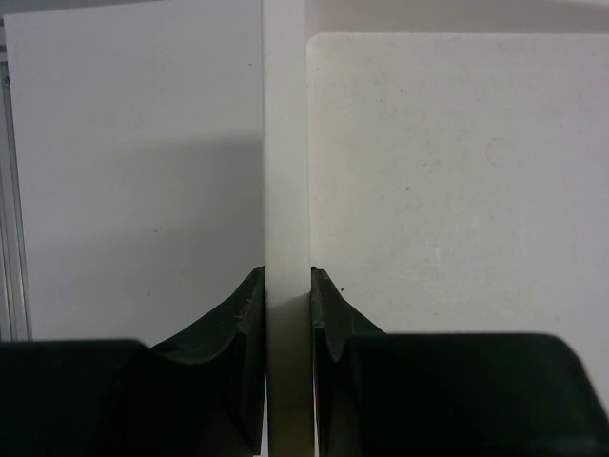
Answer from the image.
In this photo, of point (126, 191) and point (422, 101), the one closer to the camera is point (422, 101).
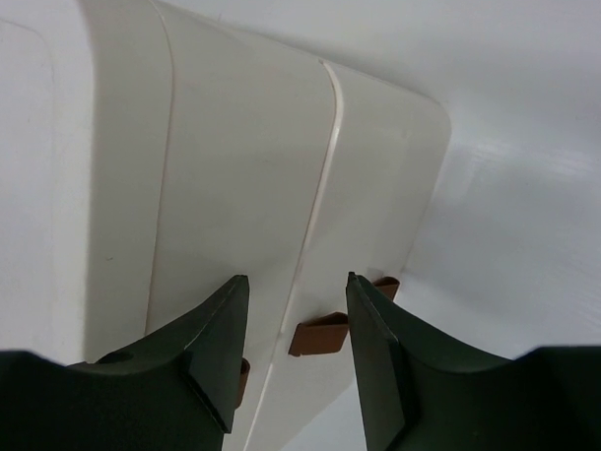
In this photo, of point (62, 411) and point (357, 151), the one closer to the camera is point (62, 411).
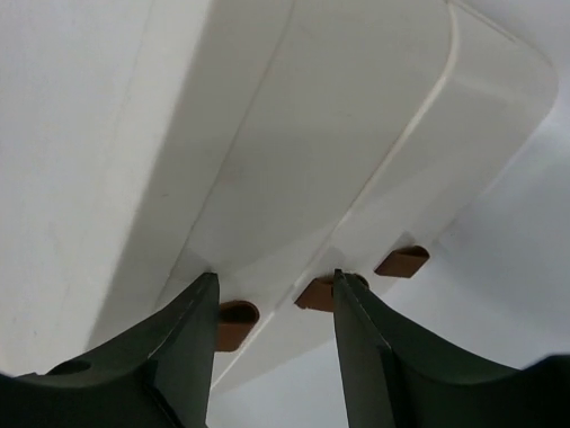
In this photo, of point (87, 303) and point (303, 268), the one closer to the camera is point (87, 303).
